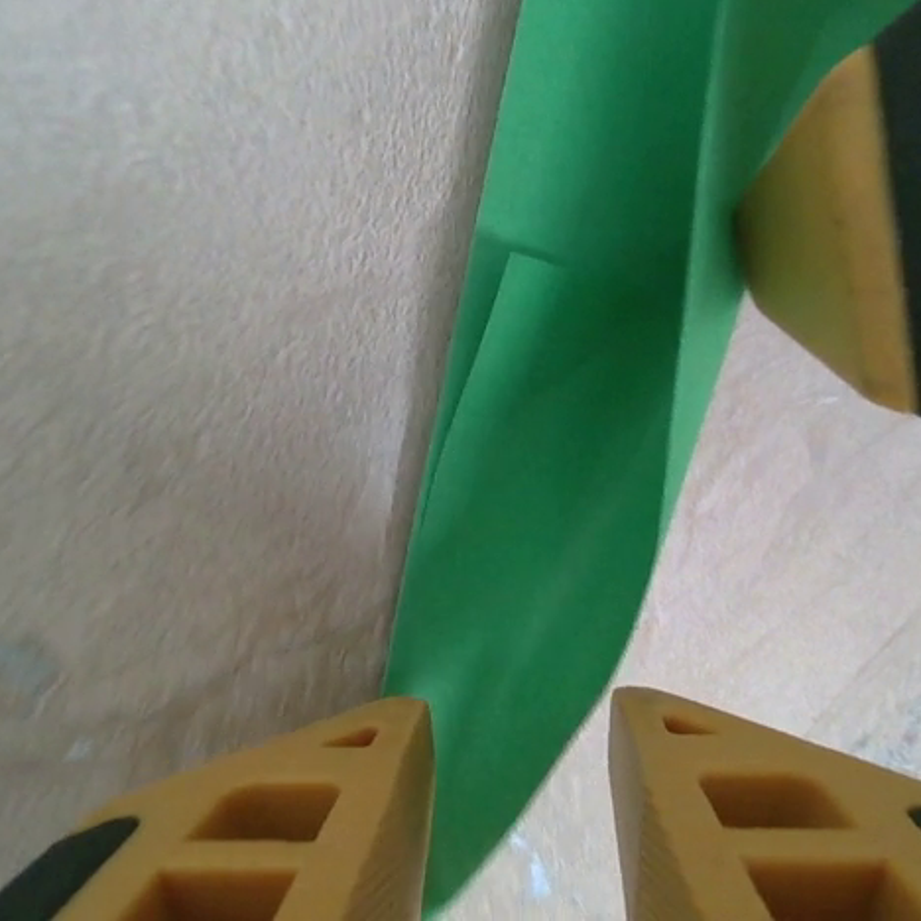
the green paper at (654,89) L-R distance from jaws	0.019 meters to the right.
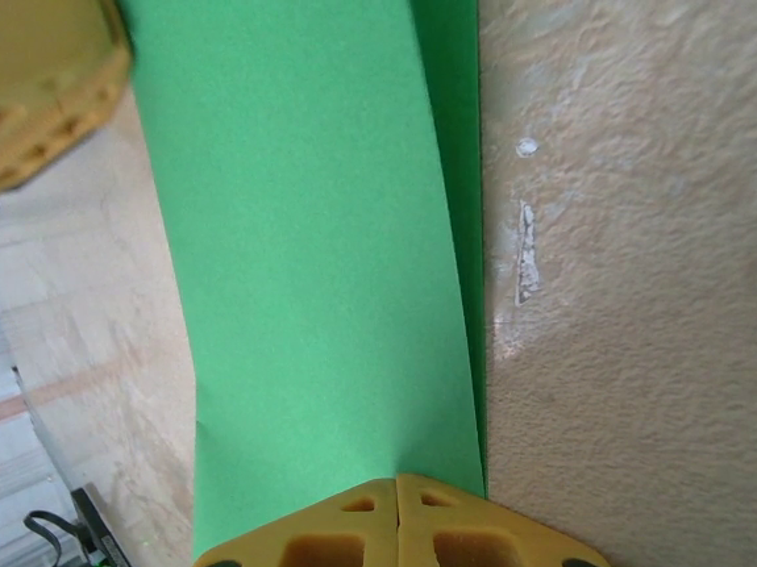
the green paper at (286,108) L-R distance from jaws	0.019 meters to the left.
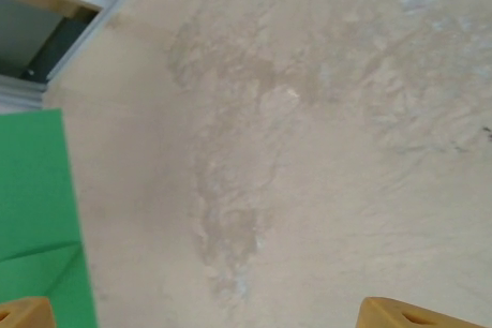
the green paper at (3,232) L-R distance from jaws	0.135 meters to the left.
